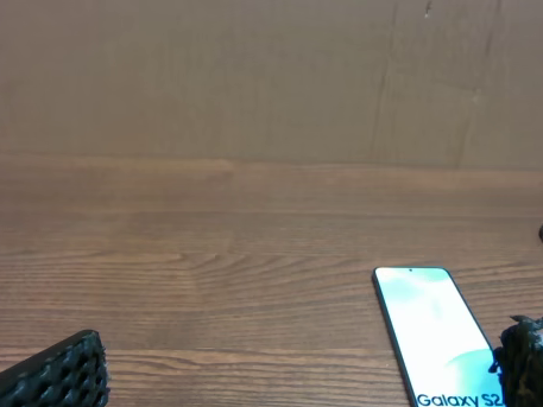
| the phone along-axis offset from the gripper tips (inches) | 6.0 |
| L/R of the phone w.r.t. gripper | right |
